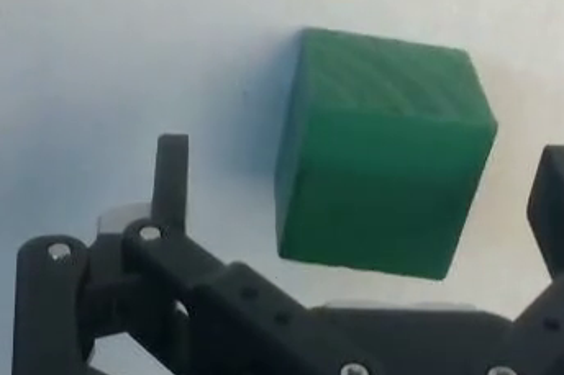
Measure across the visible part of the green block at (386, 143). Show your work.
Actual span ≈ 6.7 cm
Edge pixels: (368, 267), (402, 40)
Apparent span = sqrt((402 - 368)^2 + (267 - 40)^2) = 230 px
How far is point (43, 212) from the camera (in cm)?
32.8
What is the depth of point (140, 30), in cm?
29.1
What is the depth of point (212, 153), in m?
0.31
